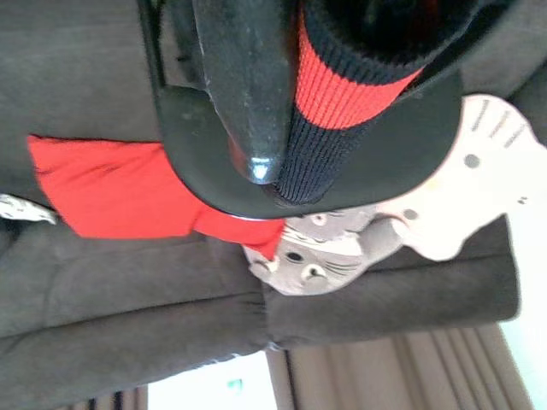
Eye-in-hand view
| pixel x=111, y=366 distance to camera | 95 cm. |
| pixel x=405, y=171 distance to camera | 49 cm. |
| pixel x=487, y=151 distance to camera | 75 cm. |
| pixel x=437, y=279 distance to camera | 105 cm. |
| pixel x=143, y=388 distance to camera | 118 cm. |
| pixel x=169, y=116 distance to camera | 44 cm. |
